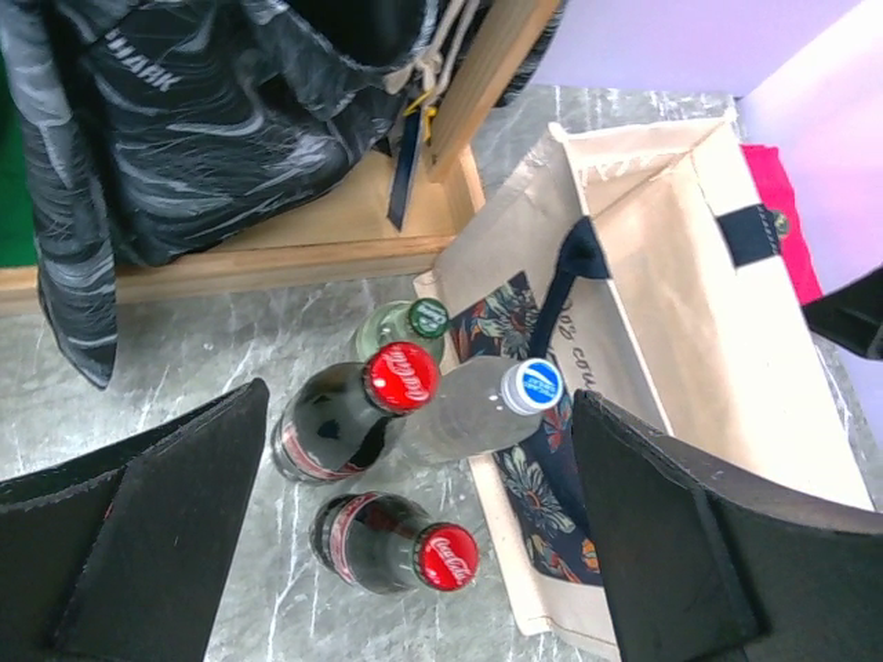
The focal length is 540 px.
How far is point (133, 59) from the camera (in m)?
0.17
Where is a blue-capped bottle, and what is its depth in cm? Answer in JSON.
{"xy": [489, 406], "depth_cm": 32.7}
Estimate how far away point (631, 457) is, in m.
0.10
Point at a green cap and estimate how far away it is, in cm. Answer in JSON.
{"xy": [428, 313], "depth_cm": 34.2}
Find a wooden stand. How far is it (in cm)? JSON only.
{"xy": [351, 219], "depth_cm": 52.3}
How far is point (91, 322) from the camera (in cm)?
29.0
